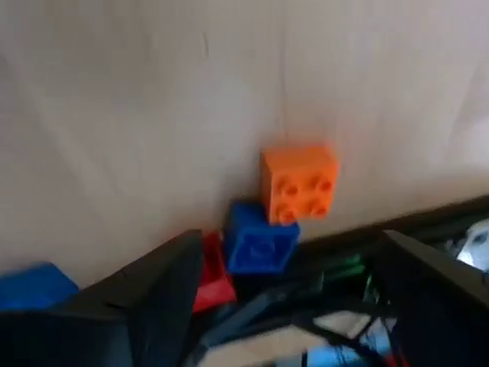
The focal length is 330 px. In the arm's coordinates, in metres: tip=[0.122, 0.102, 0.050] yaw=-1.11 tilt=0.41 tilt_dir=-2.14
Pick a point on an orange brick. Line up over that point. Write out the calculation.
Orange brick: pixel (299, 181)
Where the gripper would land: (255, 146)
Error right in the image ≈ 0.016 m
Error up in the image ≈ -0.009 m
Image right, in the arm's axes = (cos(yaw), sin(yaw)) = (cos(-1.11), sin(-1.11)) = (0.445, -0.896)
Image up, in the arm's axes = (-sin(yaw), cos(yaw)) = (0.896, 0.445)
Move = error right × image right + error up × image up = 0.016 × (0.445, -0.896) + (-0.009) × (0.896, 0.445) = (-0.001, -0.018) m
Goal = tip + move = (0.122, 0.102) + (-0.001, -0.018) = (0.121, 0.084) m
Distance to move = √((-0.001)² + (-0.018)²) = 0.018 m
Lined up to begin with (within 0.02 m)? 0.018 < 0.02, so yes
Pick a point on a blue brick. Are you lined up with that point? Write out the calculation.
Blue brick: pixel (260, 243)
Where the gripper would land: (255, 146)
Error right in the image ≈ -0.002 m
Error up in the image ≈ -0.044 m
Image right, in the arm's axes = (cos(yaw), sin(yaw)) = (cos(-1.11), sin(-1.11)) = (0.445, -0.896)
Image up, in the arm's axes = (-sin(yaw), cos(yaw)) = (0.896, 0.445)
Move = error right × image right + error up × image up = -0.002 × (0.445, -0.896) + (-0.044) × (0.896, 0.445) = (-0.040, -0.018) m
Goal = tip + move = (0.122, 0.102) + (-0.040, -0.018) = (0.082, 0.084) m
Distance to move = √((-0.040)² + (-0.018)²) = 0.044 m
Lined up (within 0.02 m)? 0.044 ≥ 0.02, so no
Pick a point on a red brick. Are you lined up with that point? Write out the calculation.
Red brick: pixel (214, 275)
Where the gripper would land: (255, 146)
Error right in the image ≈ -0.026 m
Error up in the image ≈ -0.055 m
Image right, in the arm's axes = (cos(yaw), sin(yaw)) = (cos(-1.11), sin(-1.11)) = (0.445, -0.896)
Image up, in the arm's axes = (-sin(yaw), cos(yaw)) = (0.896, 0.445)
Move = error right × image right + error up × image up = -0.026 × (0.445, -0.896) + (-0.055) × (0.896, 0.445) = (-0.061, -0.001) m
Goal = tip + move = (0.122, 0.102) + (-0.061, -0.001) = (0.061, 0.101) m
Distance to move = √((-0.061)² + (-0.001)²) = 0.061 m
Lined up (within 0.02 m)? 0.061 ≥ 0.02, so no
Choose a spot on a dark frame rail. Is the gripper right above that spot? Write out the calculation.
Dark frame rail: pixel (425, 221)
Where the gripper would land: (255, 146)
Error right in the image ≈ 0.109 m
Error up in the image ≈ -0.069 m
Image right, in the arm's axes = (cos(yaw), sin(yaw)) = (cos(-1.11), sin(-1.11)) = (0.445, -0.896)
Image up, in the arm's axes = (-sin(yaw), cos(yaw)) = (0.896, 0.445)
Move = error right × image right + error up × image up = 0.109 × (0.445, -0.896) + (-0.069) × (0.896, 0.445) = (-0.013, -0.128) m
Goal = tip + move = (0.122, 0.102) + (-0.013, -0.128) = (0.109, -0.026) m
Distance to move = √((-0.013)² + (-0.128)²) = 0.129 m
Lined up (within 0.02 m)? 0.129 ≥ 0.02, so no
